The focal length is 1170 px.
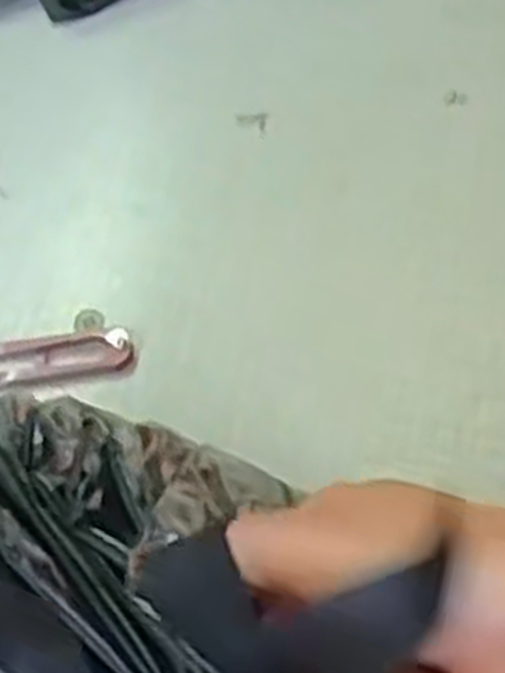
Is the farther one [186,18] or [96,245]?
[186,18]

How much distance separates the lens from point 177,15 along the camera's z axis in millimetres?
648

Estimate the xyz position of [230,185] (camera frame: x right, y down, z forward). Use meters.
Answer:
(-0.011, -0.076, 0.581)

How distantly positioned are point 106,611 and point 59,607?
0.015 metres

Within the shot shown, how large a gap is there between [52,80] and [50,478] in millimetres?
290

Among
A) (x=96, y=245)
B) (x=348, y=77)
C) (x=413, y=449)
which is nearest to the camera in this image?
(x=413, y=449)

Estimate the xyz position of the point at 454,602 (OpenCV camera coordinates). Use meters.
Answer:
(0.050, 0.065, 0.300)

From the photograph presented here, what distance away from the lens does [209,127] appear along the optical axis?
598 mm

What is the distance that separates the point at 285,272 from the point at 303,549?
0.828 feet

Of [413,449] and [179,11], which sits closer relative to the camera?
[413,449]

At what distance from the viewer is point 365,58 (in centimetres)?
62.5

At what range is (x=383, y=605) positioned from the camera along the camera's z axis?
0.982 ft

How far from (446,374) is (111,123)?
0.719ft

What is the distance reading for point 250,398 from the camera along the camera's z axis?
1.694 feet

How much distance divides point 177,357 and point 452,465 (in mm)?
128

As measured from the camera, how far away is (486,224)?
57.1cm

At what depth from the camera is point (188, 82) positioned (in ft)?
2.040

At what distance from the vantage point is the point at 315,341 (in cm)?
53.3

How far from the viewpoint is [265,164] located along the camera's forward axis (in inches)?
23.21

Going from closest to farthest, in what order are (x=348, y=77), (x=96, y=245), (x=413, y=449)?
(x=413, y=449) → (x=96, y=245) → (x=348, y=77)

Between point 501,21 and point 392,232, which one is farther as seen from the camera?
point 501,21

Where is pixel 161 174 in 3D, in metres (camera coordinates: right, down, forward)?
(-0.046, -0.082, 0.587)
